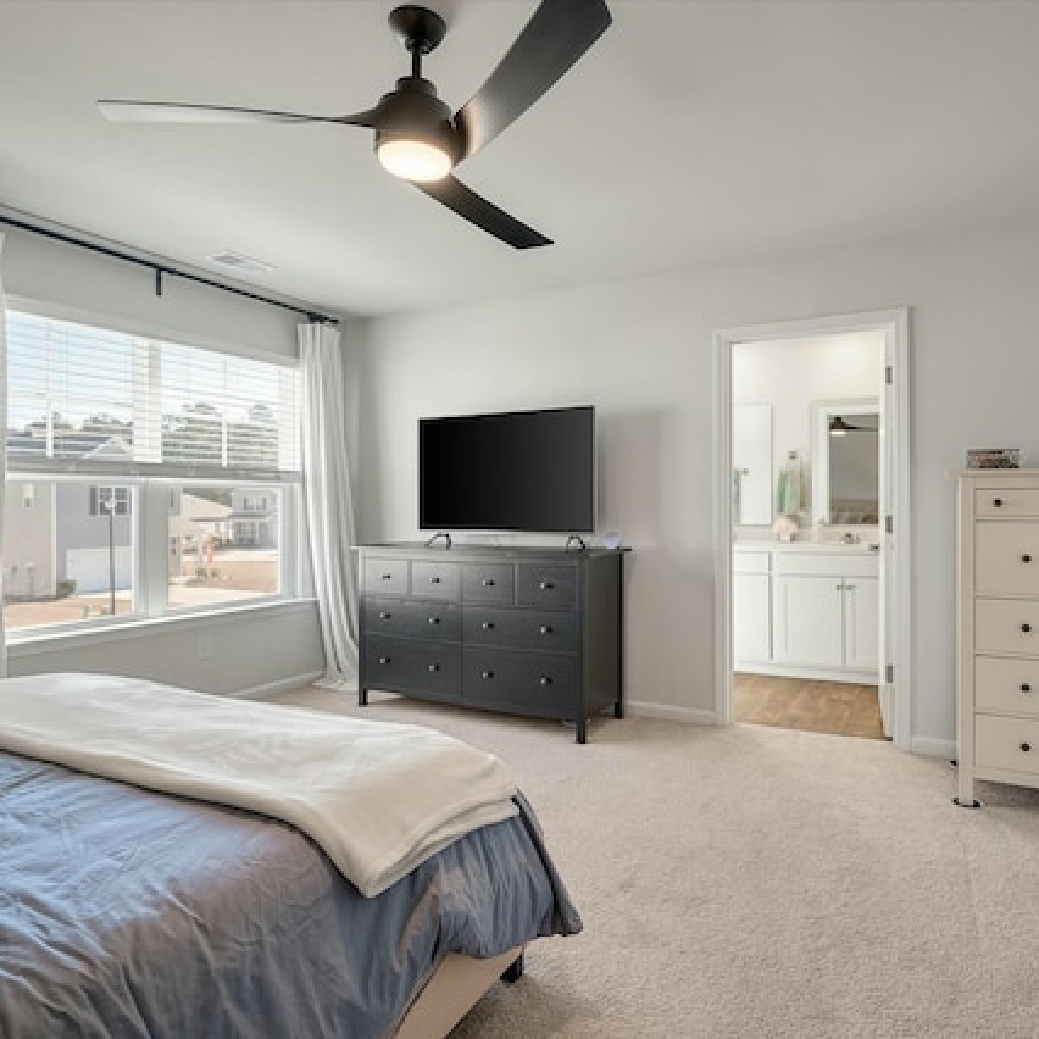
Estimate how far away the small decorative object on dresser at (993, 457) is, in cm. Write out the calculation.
Edges: (966, 458), (1021, 458)
True span ≈ 22.5 cm
Span in the image = 1021 - 966 = 55 px
Focal length ≈ 710 px
Depth = focal length * true span / span in the image = 710 * 22.5 / 55 = 290.5 cm
